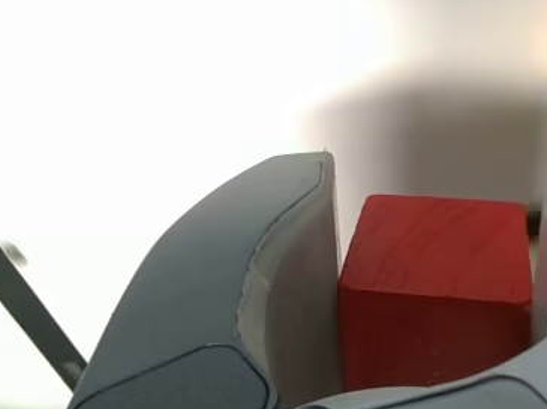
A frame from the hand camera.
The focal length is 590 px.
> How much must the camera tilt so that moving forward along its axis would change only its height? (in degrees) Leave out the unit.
34
